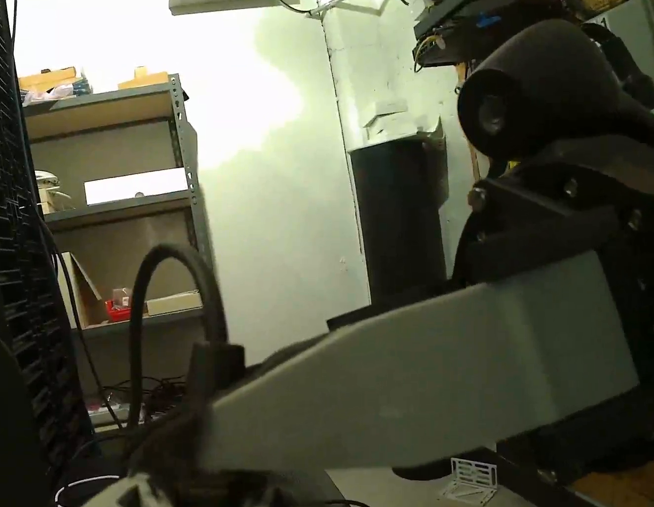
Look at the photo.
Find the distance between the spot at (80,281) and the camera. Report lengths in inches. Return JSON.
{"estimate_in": 55.6}

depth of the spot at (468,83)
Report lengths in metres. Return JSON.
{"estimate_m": 0.146}

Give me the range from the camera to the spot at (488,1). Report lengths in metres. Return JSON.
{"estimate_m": 1.099}

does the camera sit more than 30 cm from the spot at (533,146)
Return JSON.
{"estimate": false}

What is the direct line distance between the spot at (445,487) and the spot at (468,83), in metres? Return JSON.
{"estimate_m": 1.809}

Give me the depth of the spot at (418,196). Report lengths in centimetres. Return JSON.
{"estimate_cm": 176.6}

